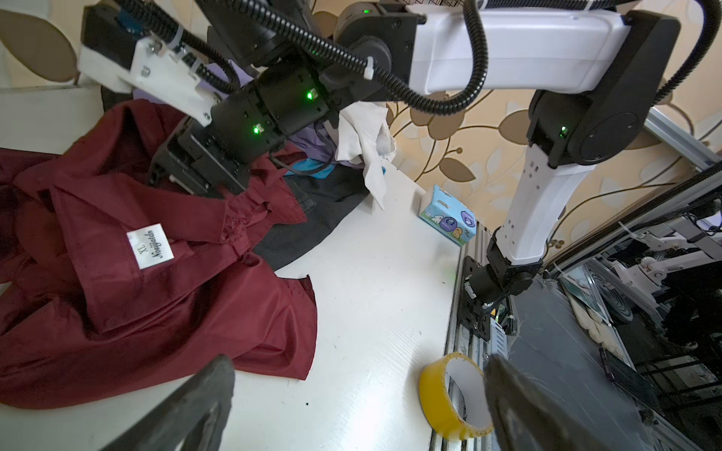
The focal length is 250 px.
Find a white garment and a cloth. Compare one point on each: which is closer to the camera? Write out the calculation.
White garment: pixel (367, 143), depth ≈ 45.7 cm
Cloth: pixel (106, 327), depth ≈ 21.0 cm
Depths: 21.0 < 45.7
Closer: cloth
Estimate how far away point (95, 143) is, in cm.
23.1
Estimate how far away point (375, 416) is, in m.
0.31
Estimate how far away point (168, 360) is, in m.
0.23
